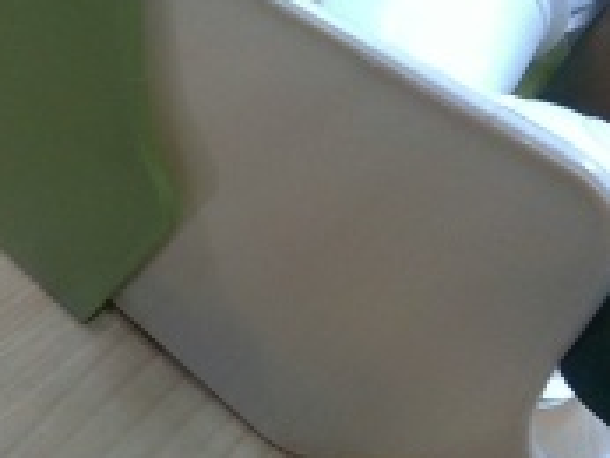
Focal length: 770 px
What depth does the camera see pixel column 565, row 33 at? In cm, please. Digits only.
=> 17.5
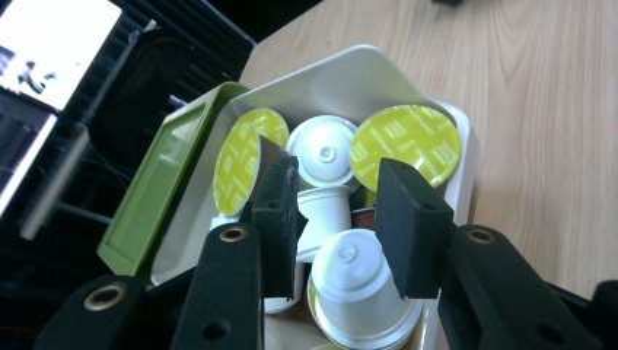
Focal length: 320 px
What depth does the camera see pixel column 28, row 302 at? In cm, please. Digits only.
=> 148.2
